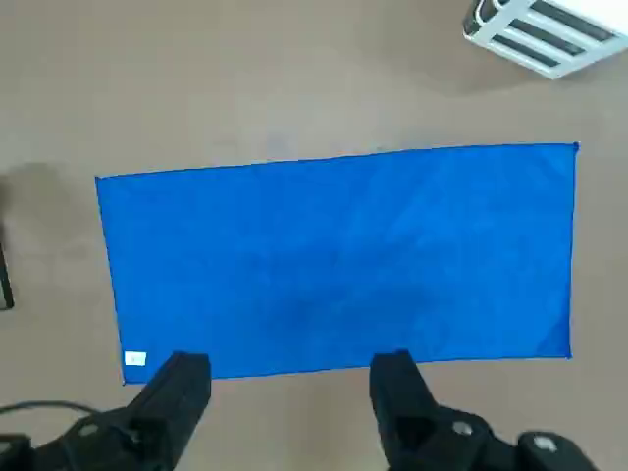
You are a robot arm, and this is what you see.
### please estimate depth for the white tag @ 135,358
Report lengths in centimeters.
About 62.9 centimeters

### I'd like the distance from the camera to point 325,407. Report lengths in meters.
About 0.643 meters

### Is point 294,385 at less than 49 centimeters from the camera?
No

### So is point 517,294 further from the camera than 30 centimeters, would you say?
Yes

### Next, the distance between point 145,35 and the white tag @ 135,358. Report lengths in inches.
About 20.0 inches

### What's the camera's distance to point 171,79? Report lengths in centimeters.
About 56.6 centimeters

